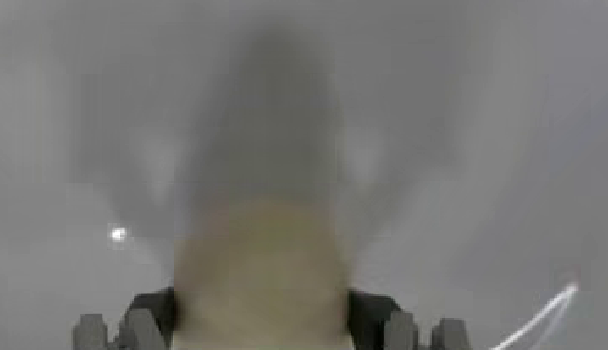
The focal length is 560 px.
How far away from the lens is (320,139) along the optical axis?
0.843ft

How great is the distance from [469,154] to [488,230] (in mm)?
37

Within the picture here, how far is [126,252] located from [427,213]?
0.14 meters

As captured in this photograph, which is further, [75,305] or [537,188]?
[537,188]

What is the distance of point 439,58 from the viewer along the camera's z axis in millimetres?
264

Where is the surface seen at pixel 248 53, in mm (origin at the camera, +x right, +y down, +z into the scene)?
(-25, -54, 247)

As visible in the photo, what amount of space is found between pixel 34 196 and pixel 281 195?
0.358ft

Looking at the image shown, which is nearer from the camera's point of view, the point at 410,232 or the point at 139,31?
the point at 139,31

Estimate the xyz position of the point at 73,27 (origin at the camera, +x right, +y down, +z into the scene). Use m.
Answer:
(-0.097, -0.062, 0.227)

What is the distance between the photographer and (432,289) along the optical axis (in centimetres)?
27.5

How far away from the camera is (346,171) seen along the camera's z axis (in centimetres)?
26.1

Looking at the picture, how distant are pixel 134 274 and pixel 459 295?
154 millimetres

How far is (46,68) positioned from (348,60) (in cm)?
13.1

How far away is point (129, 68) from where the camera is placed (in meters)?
0.24

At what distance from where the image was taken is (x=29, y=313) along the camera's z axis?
0.24 meters

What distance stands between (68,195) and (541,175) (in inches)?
8.50

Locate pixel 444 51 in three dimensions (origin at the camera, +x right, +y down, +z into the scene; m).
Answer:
(0.062, -0.056, 0.264)

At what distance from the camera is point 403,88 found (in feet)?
0.86

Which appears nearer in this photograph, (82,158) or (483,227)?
(82,158)

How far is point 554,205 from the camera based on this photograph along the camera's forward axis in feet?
0.91

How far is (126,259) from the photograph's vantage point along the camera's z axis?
24.6cm
